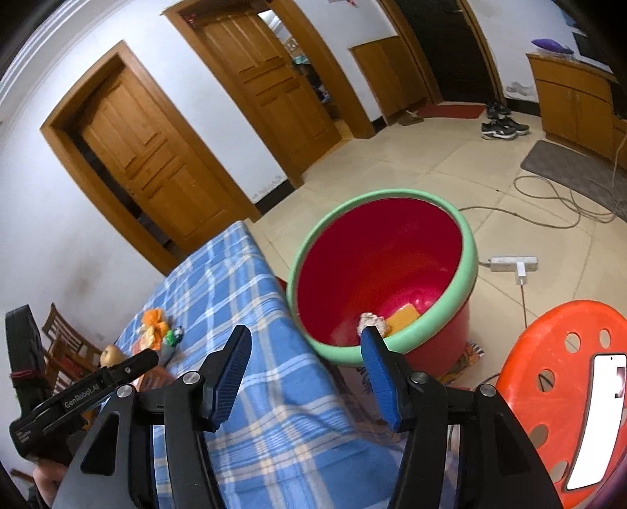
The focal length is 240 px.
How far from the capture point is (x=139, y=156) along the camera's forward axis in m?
1.56

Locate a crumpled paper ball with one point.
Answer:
(370, 321)

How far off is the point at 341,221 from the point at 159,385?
35.7 cm

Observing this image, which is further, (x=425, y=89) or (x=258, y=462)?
(x=425, y=89)

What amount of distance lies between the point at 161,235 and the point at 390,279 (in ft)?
8.15

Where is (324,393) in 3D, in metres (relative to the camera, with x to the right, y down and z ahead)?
(0.013, 0.101, 0.175)

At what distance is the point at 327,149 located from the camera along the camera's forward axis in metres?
2.28

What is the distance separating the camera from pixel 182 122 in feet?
4.44

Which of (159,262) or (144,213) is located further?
(144,213)

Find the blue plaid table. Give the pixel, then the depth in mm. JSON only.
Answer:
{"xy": [235, 298], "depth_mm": 328}

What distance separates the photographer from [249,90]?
161.5cm

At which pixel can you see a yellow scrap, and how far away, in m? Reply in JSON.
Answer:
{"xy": [404, 315], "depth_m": 0.432}

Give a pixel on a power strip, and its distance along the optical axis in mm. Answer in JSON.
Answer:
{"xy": [513, 264], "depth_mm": 582}

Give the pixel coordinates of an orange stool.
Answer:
[564,392]

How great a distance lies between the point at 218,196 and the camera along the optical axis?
1.94 metres

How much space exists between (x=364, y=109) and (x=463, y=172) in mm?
1304

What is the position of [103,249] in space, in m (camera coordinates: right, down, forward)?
(-1.672, -0.144, 1.452)

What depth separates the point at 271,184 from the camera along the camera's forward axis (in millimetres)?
1890

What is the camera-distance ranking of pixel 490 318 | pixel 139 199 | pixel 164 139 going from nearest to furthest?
pixel 490 318 → pixel 164 139 → pixel 139 199

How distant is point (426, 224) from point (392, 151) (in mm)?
1603

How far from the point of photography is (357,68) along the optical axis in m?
1.62

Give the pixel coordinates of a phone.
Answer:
(596, 419)

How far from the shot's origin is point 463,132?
4.258ft
